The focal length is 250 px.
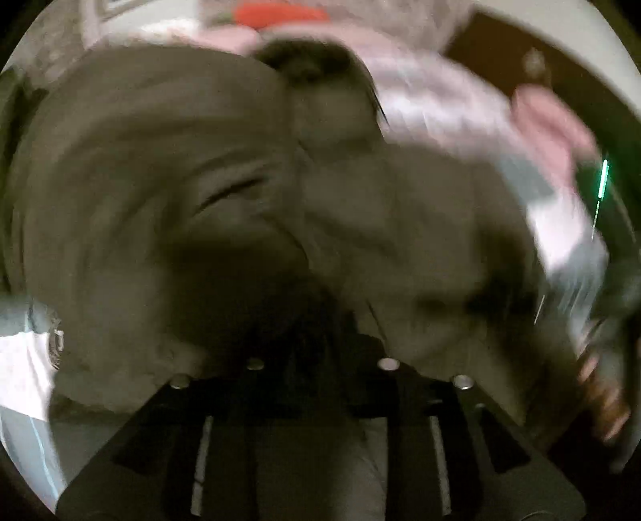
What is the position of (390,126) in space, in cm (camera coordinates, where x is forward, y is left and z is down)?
(41.2, -13.4, -24.6)

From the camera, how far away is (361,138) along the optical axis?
0.31 meters

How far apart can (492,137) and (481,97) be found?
0.44 m

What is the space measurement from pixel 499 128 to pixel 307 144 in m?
0.69

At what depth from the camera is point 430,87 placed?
0.60 m

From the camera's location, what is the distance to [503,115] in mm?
655

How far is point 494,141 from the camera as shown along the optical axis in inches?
18.88

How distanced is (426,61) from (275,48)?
3.294ft

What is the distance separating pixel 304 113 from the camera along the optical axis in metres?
0.27

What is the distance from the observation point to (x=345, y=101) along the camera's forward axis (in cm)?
27.9

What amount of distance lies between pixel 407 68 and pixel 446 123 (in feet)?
1.49

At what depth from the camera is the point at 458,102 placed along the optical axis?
57.9 cm

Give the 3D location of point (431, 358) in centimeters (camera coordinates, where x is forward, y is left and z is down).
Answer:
(19.7, -10.2, 9.5)

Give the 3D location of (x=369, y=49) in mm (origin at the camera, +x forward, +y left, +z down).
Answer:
(820, -223, -947)

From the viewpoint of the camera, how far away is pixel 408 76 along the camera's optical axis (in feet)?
2.09

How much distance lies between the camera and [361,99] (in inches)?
11.45
